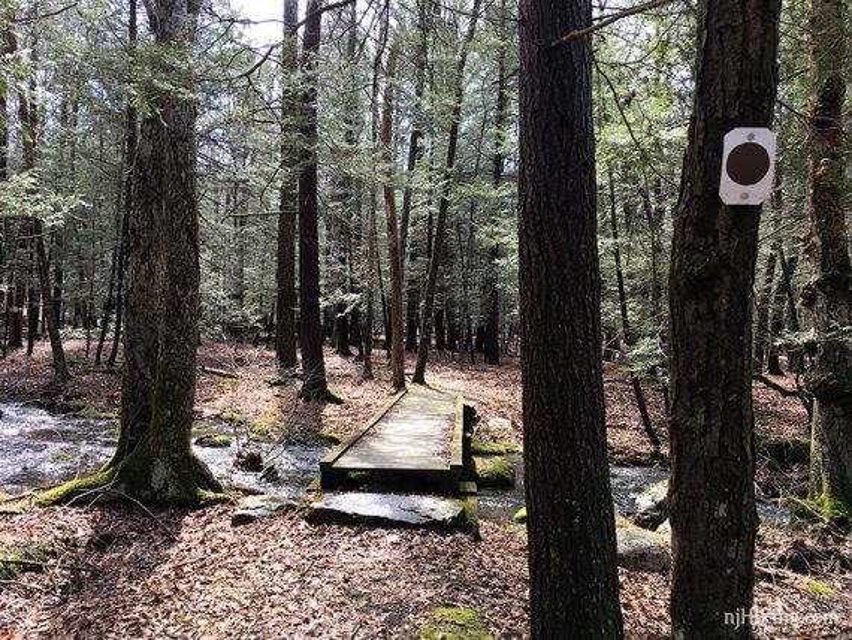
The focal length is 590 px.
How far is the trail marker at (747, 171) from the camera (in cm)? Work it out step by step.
Edges: (747, 127), (747, 205)
Actual span parallel to the image plane ≈ 26.5 cm
Span in pixels = 205 − 127 = 78 px
Distance from the camera = focal length × actual span ÷ span in pixels = 590 × 26.5 ÷ 78 = 200.4 cm
